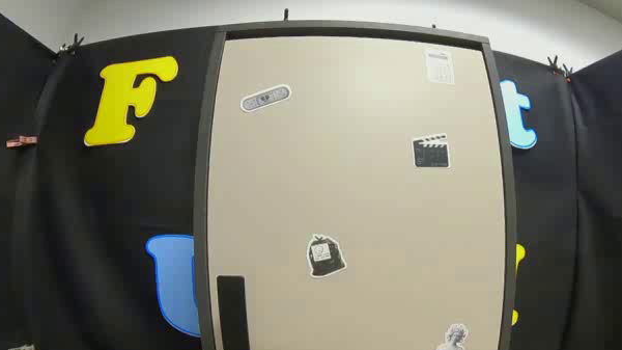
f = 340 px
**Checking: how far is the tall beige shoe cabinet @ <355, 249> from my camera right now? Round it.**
~35 centimetres

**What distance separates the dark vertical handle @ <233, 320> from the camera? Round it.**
~34 centimetres

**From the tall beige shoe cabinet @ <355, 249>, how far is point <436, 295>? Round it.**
~11 centimetres

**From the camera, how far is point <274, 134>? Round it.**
~38 centimetres

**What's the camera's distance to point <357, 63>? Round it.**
~40 centimetres

